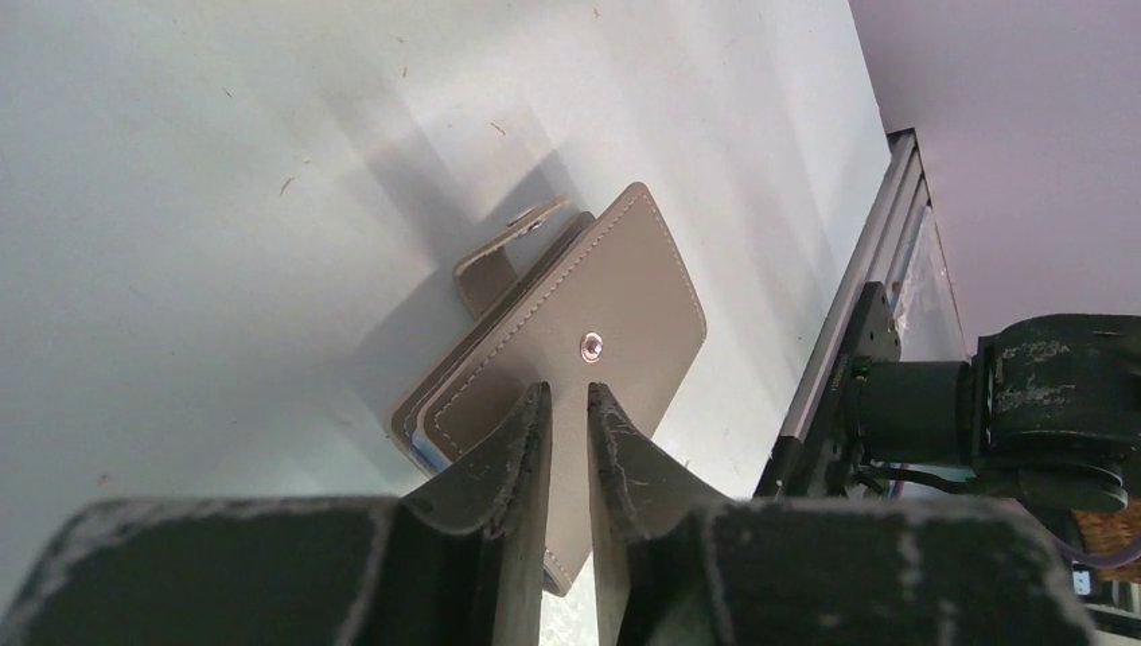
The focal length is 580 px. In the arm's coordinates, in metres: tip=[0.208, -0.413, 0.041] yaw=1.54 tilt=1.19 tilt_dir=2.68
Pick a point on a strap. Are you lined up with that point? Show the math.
Strap: pixel (485, 275)
Where the gripper would land if lowered vertically: (488, 394)
Gap right in the image ≈ -0.003 m
Gap up in the image ≈ 0.035 m
Image right, in the arm's axes = (cos(yaw), sin(yaw)) = (cos(1.54), sin(1.54)) = (0.031, 1.000)
Image up, in the arm's axes = (-sin(yaw), cos(yaw)) = (-1.000, 0.031)
Move = gap right · image right + gap up · image up = -0.003 · (0.031, 1.000) + 0.035 · (-1.000, 0.031) = (-0.035, -0.002) m
Goal = tip + move = (0.208, -0.413) + (-0.035, -0.002) = (0.173, -0.415) m
Distance to move = √((-0.035)² + (-0.002)²) = 0.035 m
Lined up (within 0.02 m)? 0.035 ≥ 0.02, so no
